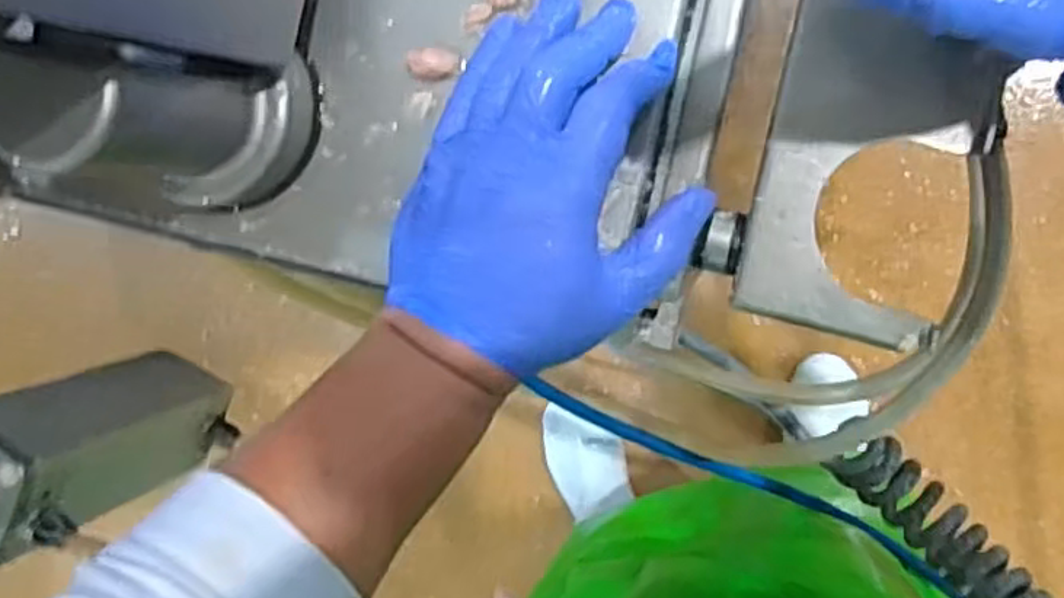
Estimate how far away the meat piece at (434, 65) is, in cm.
39.0
